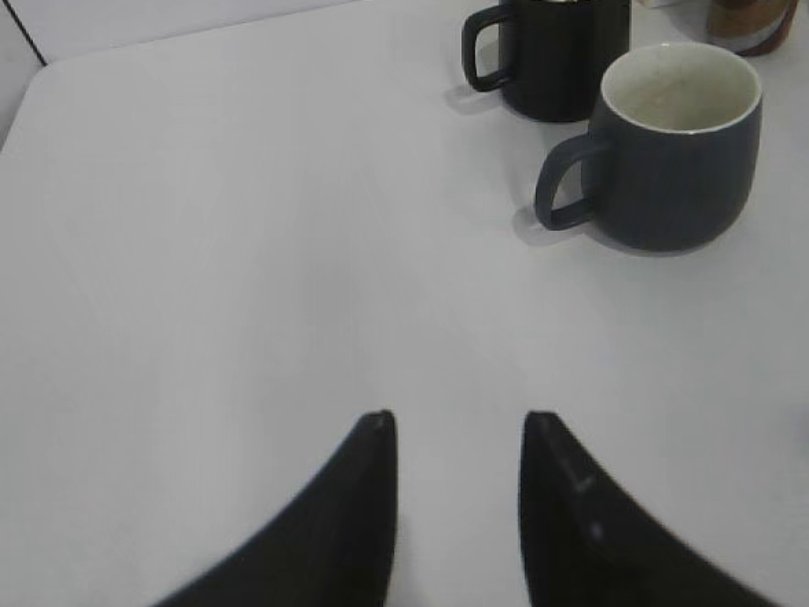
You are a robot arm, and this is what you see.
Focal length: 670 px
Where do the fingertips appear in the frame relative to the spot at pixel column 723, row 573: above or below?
above
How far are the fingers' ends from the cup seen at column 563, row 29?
roughly 0.359m
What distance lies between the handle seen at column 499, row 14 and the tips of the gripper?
roughly 0.369m
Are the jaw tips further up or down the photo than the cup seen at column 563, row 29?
down
